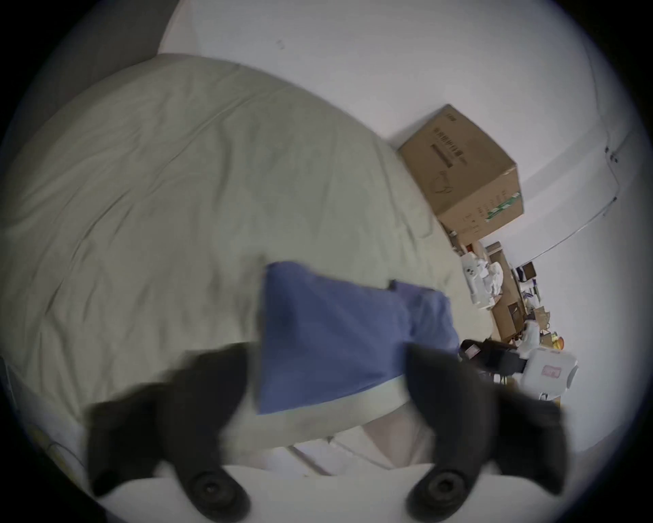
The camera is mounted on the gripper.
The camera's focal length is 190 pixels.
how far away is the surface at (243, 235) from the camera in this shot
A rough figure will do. 0.22 m.
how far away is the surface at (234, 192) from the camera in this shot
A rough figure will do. 0.23 m.
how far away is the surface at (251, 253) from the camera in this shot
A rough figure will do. 0.21 m.
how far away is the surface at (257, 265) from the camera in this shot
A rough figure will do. 0.21 m.
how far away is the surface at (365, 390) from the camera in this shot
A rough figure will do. 0.21 m.
